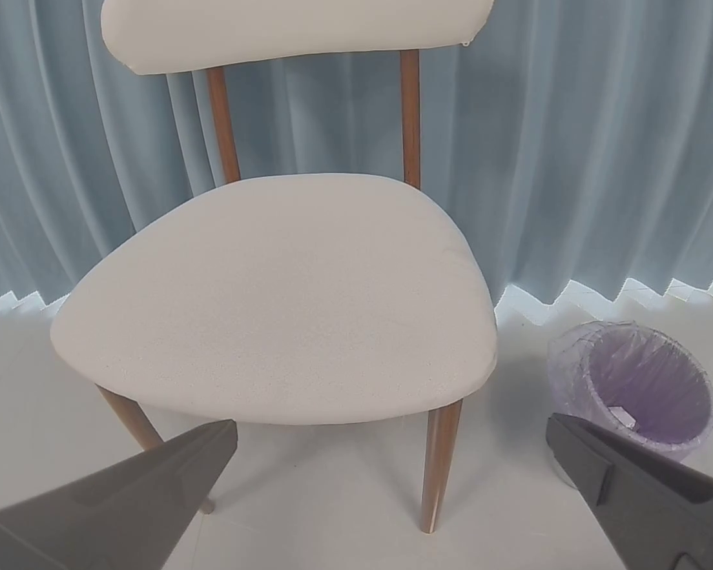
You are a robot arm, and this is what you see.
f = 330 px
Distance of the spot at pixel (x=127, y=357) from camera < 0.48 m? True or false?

True.

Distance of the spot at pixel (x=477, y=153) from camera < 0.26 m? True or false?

False.

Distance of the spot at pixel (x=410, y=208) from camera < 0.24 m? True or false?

False.

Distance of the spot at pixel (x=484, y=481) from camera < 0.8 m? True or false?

True.

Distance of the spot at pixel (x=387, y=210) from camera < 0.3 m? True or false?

False.

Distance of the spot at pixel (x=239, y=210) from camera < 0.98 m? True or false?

True.

